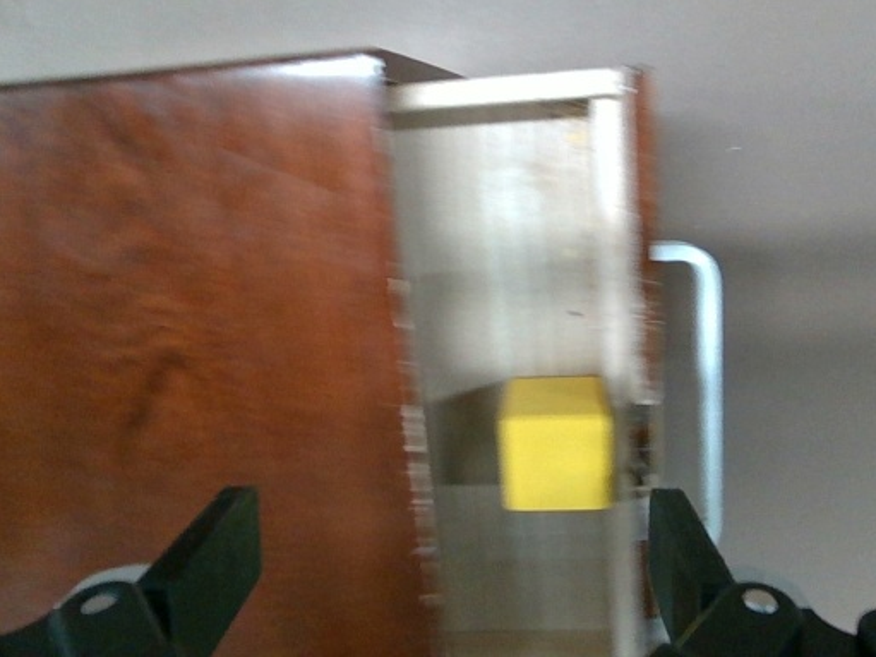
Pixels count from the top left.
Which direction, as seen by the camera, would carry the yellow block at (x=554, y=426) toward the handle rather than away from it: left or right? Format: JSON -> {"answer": "right"}
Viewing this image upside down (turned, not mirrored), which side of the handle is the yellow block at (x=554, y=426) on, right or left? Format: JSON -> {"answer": "right"}
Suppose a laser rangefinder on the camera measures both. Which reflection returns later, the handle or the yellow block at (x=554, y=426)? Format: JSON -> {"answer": "the handle"}
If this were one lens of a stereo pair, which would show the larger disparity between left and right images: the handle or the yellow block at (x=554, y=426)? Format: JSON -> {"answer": "the yellow block"}
